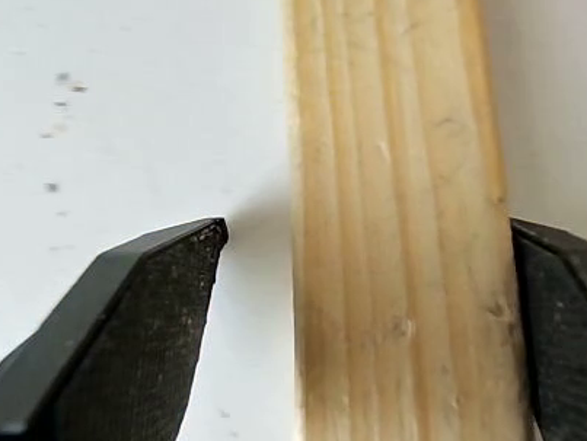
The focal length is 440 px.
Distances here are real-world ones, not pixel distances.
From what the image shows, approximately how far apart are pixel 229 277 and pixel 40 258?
45 millimetres

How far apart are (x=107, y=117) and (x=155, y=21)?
28 mm

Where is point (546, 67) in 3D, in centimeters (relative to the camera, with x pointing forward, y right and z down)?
(10.1, 6.2, -3.8)

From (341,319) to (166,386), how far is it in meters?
0.032

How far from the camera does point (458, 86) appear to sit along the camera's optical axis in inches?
3.23

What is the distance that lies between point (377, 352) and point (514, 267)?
1.15 inches

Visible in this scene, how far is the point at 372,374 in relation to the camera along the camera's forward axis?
79mm

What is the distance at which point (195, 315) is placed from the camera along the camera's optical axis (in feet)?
0.297

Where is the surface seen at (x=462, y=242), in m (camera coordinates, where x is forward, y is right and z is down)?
(0.077, 0.031, 0.004)

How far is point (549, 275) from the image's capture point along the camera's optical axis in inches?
2.69

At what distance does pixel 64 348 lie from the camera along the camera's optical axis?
0.061 meters

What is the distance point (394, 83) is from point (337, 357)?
0.053 metres

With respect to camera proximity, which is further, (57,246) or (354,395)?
(57,246)

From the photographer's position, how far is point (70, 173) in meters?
0.113

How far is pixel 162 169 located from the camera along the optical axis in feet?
0.362

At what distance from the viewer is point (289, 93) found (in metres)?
0.089

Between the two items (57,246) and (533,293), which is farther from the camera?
(57,246)

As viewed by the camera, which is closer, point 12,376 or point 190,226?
point 12,376

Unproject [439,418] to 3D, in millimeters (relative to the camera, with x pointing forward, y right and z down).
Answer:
(75, 25, 34)

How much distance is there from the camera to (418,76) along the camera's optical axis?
8.4 centimetres

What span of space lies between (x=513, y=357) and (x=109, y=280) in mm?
66
